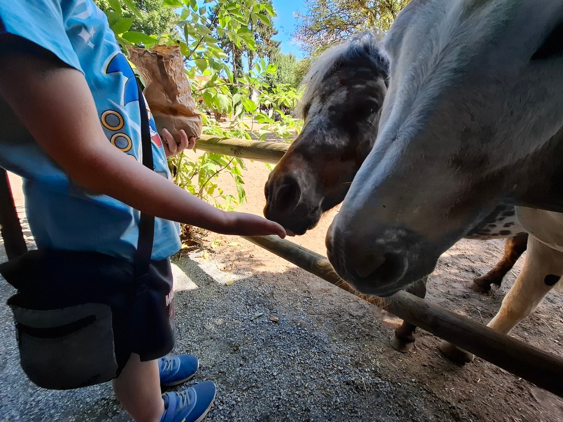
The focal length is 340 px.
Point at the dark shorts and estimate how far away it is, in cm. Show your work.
Position in the image: (153, 315)
Endpoints: (144, 360), (164, 259)
Size in the image = sqrt((164 - 144)^2 + (360 - 259)^2) = 103 px
Actual size: about 22.0 cm
Depth = focal length * actual size / size in the image = 340 * 22.0 / 103 = 72.6 cm
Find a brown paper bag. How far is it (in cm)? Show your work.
Position in the image: (167, 89)
Endpoints: (149, 50), (189, 137)
Size in the image = sqrt((189 - 149)^2 + (137 - 50)^2) = 96 px
Actual size: about 22.1 cm
Depth = focal length * actual size / size in the image = 340 * 22.1 / 96 = 78.3 cm
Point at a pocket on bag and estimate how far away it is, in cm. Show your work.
Position in the image: (67, 345)
Endpoints: (18, 337), (114, 352)
Size in the image = sqrt((114 - 18)^2 + (352 - 337)^2) = 97 px
Actual size: about 17.6 cm
Depth = focal length * actual size / size in the image = 340 * 17.6 / 97 = 61.7 cm
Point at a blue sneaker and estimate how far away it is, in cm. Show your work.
Position in the image: (177, 368)
Endpoints: (160, 375), (198, 361)
Size in the image = sqrt((198 - 160)^2 + (375 - 361)^2) = 40 px
Actual size: about 14.0 cm
Depth = focal length * actual size / size in the image = 340 * 14.0 / 40 = 119.0 cm
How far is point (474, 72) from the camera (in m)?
0.553
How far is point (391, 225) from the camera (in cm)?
56.4
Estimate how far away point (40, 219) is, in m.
0.612
